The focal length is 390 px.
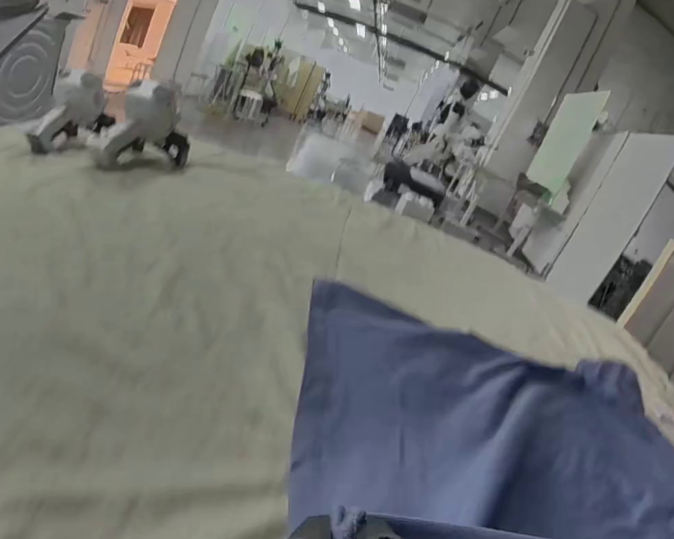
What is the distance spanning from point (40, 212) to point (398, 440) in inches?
19.12

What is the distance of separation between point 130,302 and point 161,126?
531mm

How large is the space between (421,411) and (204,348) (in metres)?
0.185

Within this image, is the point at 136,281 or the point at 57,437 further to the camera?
the point at 136,281

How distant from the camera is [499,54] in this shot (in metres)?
6.097

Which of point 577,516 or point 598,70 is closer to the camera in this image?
point 577,516

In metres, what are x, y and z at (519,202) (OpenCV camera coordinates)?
(2.250, -0.919, 4.528)

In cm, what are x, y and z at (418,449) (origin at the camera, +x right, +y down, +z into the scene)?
(5.9, 12.8, 25.5)

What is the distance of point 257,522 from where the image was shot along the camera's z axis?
6.98 inches

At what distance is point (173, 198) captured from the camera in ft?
1.869

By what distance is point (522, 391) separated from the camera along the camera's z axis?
1.201 ft

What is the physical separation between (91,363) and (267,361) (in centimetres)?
14.1

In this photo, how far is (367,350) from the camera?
0.366m

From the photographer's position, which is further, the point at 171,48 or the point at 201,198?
the point at 171,48

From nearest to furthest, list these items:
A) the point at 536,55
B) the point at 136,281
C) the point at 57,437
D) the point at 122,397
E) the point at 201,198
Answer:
the point at 57,437 → the point at 122,397 → the point at 136,281 → the point at 201,198 → the point at 536,55

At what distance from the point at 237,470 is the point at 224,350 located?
116mm

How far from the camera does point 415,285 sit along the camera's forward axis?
0.603m

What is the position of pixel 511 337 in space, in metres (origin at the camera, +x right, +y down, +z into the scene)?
(0.284, 0.101, 0.581)

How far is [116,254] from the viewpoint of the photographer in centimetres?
37.2

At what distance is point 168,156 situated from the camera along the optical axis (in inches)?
30.15

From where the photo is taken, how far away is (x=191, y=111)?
489.7cm

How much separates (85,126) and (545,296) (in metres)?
1.184

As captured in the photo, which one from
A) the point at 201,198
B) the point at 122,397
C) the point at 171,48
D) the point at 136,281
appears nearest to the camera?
the point at 122,397
